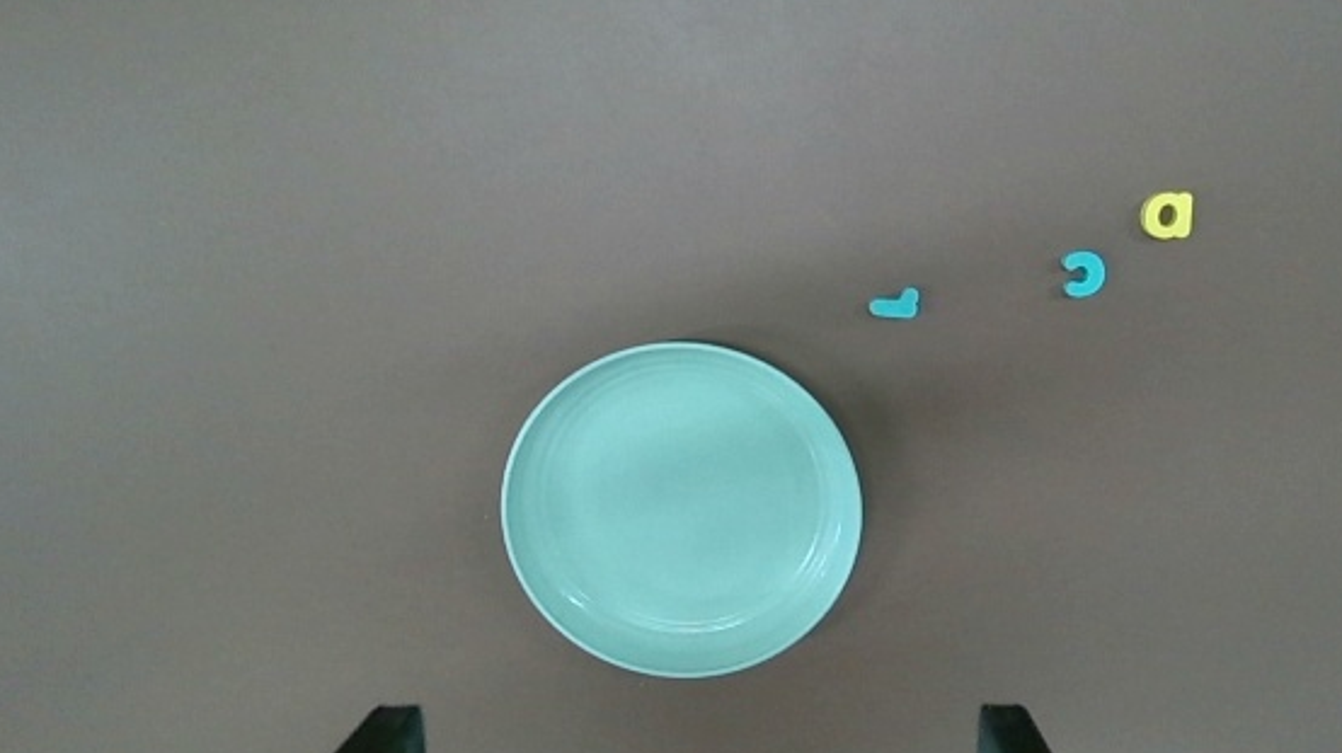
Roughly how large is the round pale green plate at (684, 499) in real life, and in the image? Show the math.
Physical span ≈ 19.6 cm
Edges: (558, 386), (805, 632)
Span in pixels = √((805 − 558)² + (632 − 386)²) = 349 px
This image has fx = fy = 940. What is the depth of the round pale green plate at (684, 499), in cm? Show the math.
Depth = focal length × physical span ÷ span in pixels = 940 × 19.6 ÷ 349 = 52.8 cm
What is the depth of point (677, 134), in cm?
49.2
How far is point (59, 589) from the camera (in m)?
0.553
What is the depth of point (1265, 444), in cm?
53.4
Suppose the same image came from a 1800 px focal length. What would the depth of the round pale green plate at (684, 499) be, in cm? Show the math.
Depth = focal length × physical span ÷ span in pixels = 1800 × 19.6 ÷ 349 = 101.1 cm
